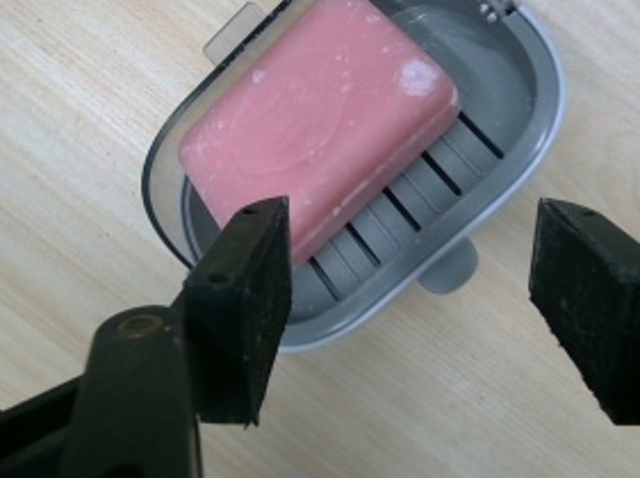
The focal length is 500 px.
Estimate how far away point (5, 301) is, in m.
0.215
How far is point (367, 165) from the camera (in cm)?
15.8
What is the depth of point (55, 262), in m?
0.211
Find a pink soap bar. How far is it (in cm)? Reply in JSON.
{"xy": [340, 108], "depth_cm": 15.8}
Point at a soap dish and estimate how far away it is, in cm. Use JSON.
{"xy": [401, 244], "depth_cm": 16.6}
